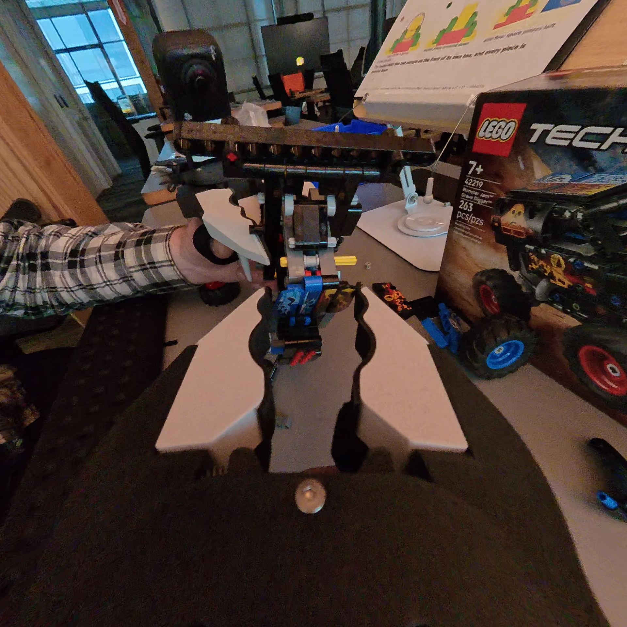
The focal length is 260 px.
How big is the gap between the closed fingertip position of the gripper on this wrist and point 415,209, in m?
0.412

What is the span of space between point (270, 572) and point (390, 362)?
59 mm

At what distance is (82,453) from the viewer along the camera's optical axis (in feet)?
0.689

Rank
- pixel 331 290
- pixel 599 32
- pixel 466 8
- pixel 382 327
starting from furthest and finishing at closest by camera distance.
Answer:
pixel 466 8 > pixel 599 32 > pixel 331 290 > pixel 382 327

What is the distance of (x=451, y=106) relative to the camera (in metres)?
0.262

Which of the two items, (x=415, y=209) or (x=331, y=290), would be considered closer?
(x=331, y=290)

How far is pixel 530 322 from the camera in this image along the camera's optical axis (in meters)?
0.217

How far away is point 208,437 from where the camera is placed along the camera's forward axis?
2.48 inches

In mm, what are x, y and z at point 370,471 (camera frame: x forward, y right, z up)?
(57, 12, -34)

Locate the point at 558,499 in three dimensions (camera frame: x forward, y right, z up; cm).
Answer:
(16.5, 15.4, -11.7)

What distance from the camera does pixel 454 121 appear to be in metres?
0.272

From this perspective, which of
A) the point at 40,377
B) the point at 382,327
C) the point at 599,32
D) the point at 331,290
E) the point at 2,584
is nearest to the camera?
the point at 382,327

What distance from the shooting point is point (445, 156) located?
1.992 metres

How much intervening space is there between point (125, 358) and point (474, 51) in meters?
0.482

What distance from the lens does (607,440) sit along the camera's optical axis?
0.604ft

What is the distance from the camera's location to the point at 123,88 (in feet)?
14.944

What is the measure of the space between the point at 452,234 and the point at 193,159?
9.64 inches

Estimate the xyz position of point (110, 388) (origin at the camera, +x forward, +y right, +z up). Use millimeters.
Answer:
(254, -195, -73)

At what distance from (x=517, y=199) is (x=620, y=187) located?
53mm

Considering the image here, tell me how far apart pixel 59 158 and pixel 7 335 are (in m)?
0.434

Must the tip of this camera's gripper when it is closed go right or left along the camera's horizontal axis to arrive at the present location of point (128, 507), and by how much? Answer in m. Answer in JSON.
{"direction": "left", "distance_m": 0.036}

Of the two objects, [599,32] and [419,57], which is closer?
[599,32]

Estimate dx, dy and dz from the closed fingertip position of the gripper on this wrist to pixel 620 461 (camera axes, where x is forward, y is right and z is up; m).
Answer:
(0.006, 0.184, -0.104)

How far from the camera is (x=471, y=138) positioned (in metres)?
0.199

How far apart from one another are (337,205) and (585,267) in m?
0.168

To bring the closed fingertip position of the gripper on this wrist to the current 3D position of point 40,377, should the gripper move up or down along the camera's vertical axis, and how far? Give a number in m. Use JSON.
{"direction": "down", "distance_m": 0.124}
